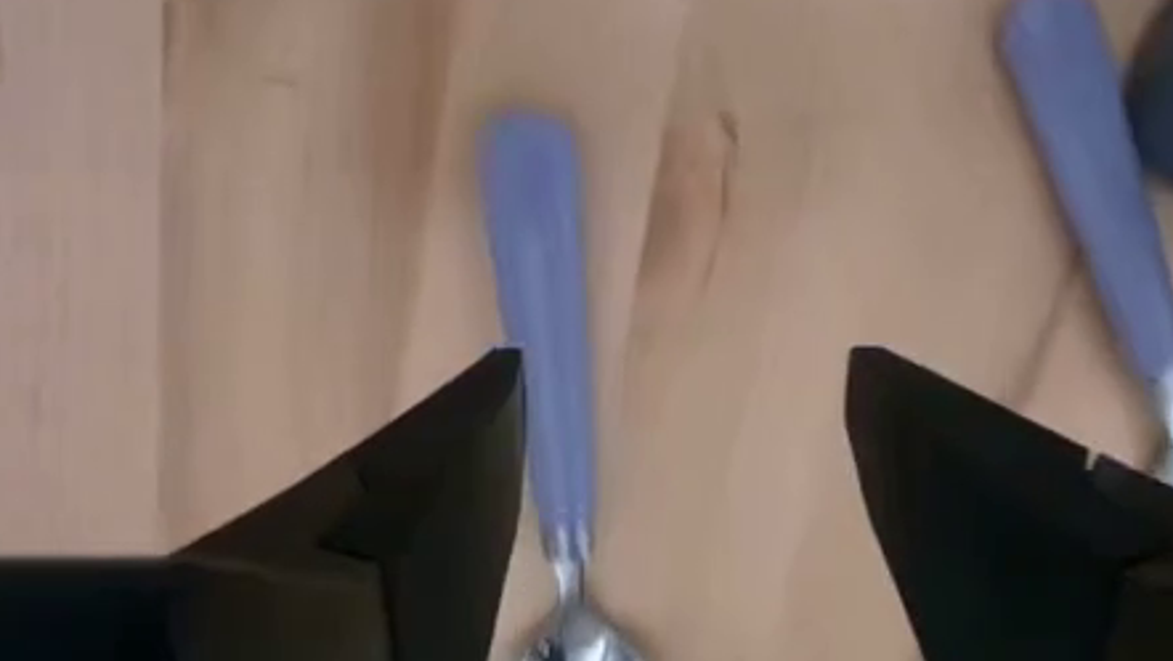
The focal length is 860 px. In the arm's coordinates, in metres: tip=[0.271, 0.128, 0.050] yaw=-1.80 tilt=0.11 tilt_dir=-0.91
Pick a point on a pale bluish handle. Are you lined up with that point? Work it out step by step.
Pale bluish handle: at (540, 322)
Where the gripper would land: (652, 236)
Offset right in the picture ≈ -0.023 m
Offset up in the picture ≈ -0.017 m
Picture right, in the arm's axes = (cos(yaw), sin(yaw)) = (cos(-1.80), sin(-1.80)) = (-0.227, -0.974)
Picture up, in the arm's axes = (-sin(yaw), cos(yaw)) = (0.974, -0.227)
Move = offset right × picture right + offset up × picture up = -0.023 × (-0.227, -0.974) + (-0.017) × (0.974, -0.227) = (-0.011, 0.026) m
Target = tip + move = (0.271, 0.128) + (-0.011, 0.026) = (0.260, 0.154) m
Distance to move = √((-0.011)² + 0.026²) = 0.028 m
Lined up (within 0.02 m)? 0.028 ≥ 0.02, so no
